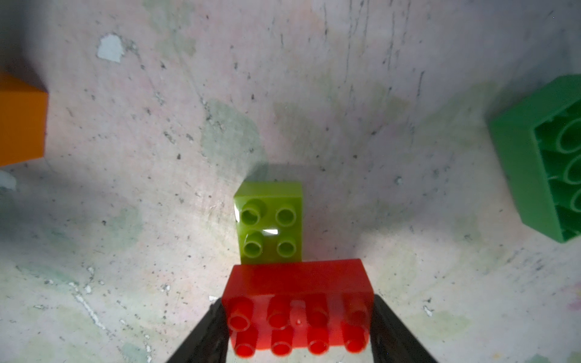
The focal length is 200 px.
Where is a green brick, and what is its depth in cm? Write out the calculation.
Location: (267, 202)
Endpoints: (236, 222), (301, 222)
Size in the image = 301 − 236 = 65 px
Real size ≈ 2.7 cm
Distance = focal length × real size / size in the image = 200 × 2.7 / 65 = 8.3 cm
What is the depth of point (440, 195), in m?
0.113
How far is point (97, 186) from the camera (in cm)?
11.0
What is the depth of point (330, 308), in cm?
8.2
